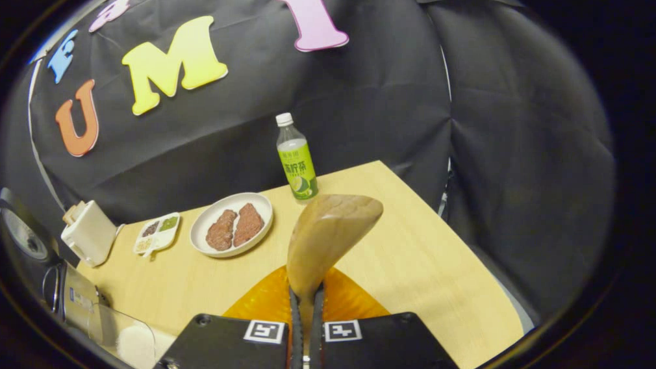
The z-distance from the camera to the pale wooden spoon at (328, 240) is 3 inches.
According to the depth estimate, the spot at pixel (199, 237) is 15 inches from the camera.
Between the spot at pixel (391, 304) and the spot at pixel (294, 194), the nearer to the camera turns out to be the spot at pixel (391, 304).
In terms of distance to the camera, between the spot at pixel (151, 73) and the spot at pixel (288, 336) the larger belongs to the spot at pixel (151, 73).
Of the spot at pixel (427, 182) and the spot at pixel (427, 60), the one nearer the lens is the spot at pixel (427, 60).
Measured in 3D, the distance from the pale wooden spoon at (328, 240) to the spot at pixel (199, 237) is 17 inches.
